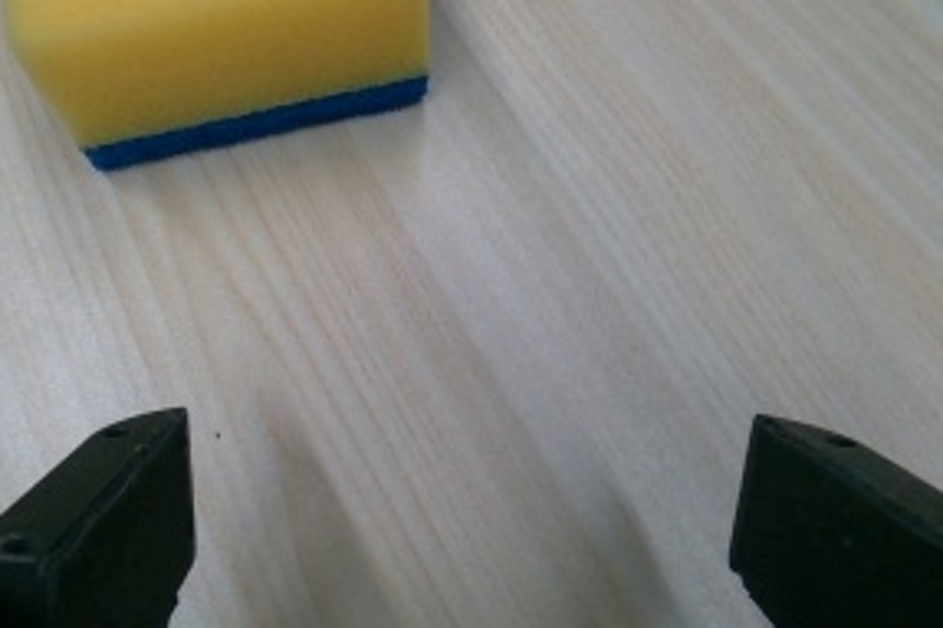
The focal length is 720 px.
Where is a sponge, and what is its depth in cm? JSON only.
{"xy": [169, 77], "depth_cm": 12.3}
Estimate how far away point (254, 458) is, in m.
0.127
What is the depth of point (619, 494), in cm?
12.2
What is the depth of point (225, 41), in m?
0.118
